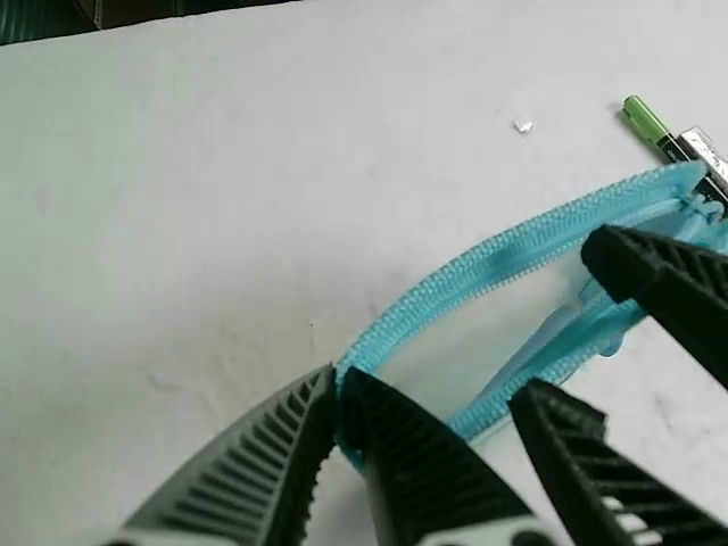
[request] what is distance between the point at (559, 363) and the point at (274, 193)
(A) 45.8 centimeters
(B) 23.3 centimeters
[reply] (B) 23.3 centimeters
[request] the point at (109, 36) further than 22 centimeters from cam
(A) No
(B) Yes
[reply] (B) Yes
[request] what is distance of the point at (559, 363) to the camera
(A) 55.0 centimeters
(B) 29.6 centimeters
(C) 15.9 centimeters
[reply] (C) 15.9 centimeters
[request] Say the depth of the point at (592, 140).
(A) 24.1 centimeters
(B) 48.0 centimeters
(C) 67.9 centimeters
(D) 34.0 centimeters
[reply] (D) 34.0 centimeters
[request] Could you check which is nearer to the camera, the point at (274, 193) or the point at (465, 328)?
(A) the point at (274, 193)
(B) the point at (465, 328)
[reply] (B) the point at (465, 328)
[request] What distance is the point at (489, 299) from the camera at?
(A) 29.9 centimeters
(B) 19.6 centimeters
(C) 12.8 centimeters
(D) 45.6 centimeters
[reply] (A) 29.9 centimeters
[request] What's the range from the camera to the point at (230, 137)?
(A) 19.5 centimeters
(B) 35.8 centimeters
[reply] (B) 35.8 centimeters
